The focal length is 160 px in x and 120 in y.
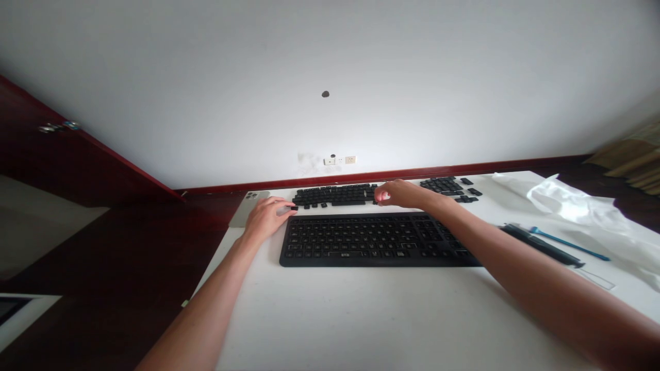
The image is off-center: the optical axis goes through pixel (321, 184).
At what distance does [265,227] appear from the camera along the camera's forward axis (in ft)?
1.169

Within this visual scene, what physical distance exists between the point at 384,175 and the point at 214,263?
4.813 ft

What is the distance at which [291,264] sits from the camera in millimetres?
326

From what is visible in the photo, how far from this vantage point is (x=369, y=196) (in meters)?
0.463

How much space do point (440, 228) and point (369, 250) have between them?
0.564 ft

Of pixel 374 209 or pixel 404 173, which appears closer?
pixel 374 209

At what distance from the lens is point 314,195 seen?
0.489m

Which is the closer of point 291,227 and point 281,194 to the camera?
point 291,227

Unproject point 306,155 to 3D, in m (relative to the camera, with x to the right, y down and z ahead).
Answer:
(-0.119, -0.310, 1.282)

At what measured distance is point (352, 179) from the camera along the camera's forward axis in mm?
1577

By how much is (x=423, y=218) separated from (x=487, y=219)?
14.5 centimetres

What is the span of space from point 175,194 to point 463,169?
278.2cm

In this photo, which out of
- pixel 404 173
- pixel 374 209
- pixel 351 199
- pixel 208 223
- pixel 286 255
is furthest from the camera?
pixel 208 223

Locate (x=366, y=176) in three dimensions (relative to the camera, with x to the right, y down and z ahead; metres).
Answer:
(0.441, -0.099, 1.548)

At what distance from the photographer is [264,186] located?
1.717m

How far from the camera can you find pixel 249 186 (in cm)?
173.4

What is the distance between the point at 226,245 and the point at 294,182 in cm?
122.6

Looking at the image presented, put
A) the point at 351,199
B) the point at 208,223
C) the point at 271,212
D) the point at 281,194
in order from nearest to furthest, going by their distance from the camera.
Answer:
the point at 271,212 → the point at 351,199 → the point at 281,194 → the point at 208,223

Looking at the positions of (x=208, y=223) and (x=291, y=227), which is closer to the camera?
(x=291, y=227)

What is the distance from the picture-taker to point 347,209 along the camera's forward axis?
42.5 centimetres

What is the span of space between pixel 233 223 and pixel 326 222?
0.846ft

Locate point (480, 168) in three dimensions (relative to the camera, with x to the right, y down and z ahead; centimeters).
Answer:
(147.9, -19.6, 148.2)

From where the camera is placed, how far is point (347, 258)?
0.324 m
